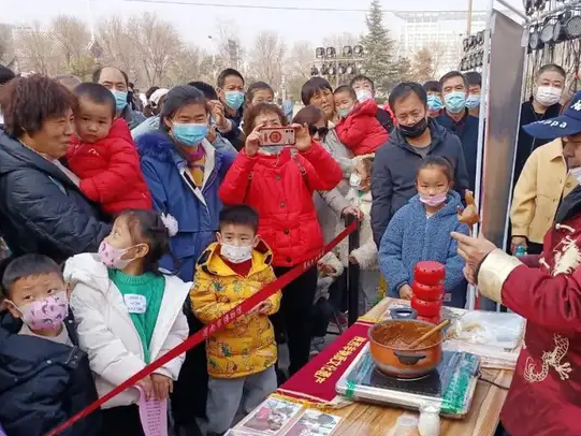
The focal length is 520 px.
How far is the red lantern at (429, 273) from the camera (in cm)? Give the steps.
Opposite edges: (413, 273), (445, 273)
True size ≈ 13.8 cm
Apparent size = 445 - 413 = 32 px
Depth = focal length * true size / apparent size = 520 * 13.8 / 32 = 224.2 cm
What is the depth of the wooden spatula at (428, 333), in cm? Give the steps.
Opposite edges: (409, 347), (450, 320)
True size ≈ 17.4 cm
Apparent size = sqrt((450 - 409)^2 + (347 - 320)^2) = 49 px
Depth = focal length * true size / apparent size = 520 * 17.4 / 49 = 184.7 cm
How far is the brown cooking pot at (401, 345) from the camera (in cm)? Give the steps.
Opposite edges: (369, 350), (442, 350)
True size ≈ 25.5 cm
Apparent size = 442 - 369 = 73 px
Depth = focal length * true size / apparent size = 520 * 25.5 / 73 = 181.6 cm
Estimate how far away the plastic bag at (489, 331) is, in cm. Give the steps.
Opposite edges: (455, 323), (523, 332)
True size ≈ 31.4 cm
Apparent size = sqrt((523 - 455)^2 + (332 - 323)^2) = 69 px
Depth = focal length * true size / apparent size = 520 * 31.4 / 69 = 236.6 cm
